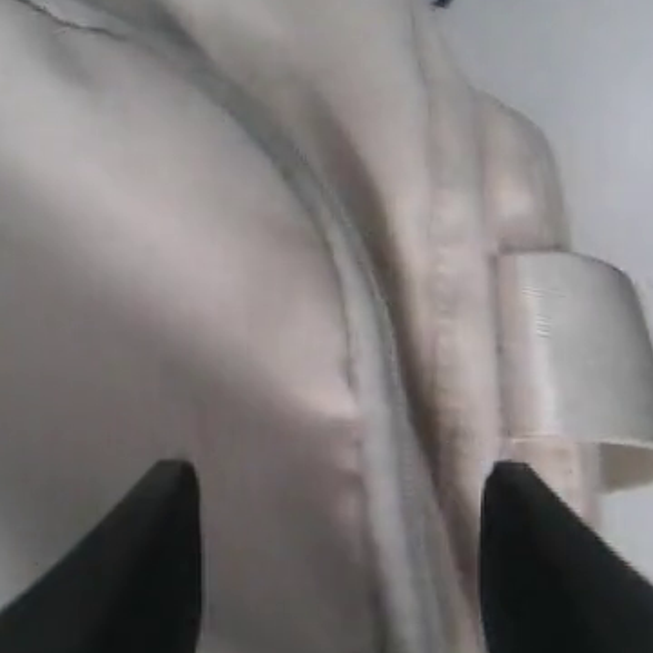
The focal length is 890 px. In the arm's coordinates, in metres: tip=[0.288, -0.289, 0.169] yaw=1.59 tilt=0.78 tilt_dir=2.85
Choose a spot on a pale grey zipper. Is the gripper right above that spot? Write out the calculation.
Pale grey zipper: pixel (380, 439)
Going straight down, the gripper lands at: (278, 552)
Error right in the picture ≈ 0.018 m
Error up in the picture ≈ 0.020 m
Picture right, in the arm's axes = (cos(yaw), sin(yaw)) = (cos(1.59), sin(1.59)) = (-0.019, 1.000)
Picture up, in the arm's axes = (-sin(yaw), cos(yaw)) = (-1.000, -0.019)
Move = error right * picture right + error up * picture up = 0.018 * (-0.019, 1.000) + 0.020 * (-1.000, -0.019) = (-0.020, 0.018) m
Target = tip + move = (0.288, -0.289) + (-0.020, 0.018) = (0.268, -0.271) m
Length of the move = sqrt((-0.020)^2 + 0.018^2) = 0.027 m
Lined up (within 0.02 m)? 0.027 >= 0.02, so no
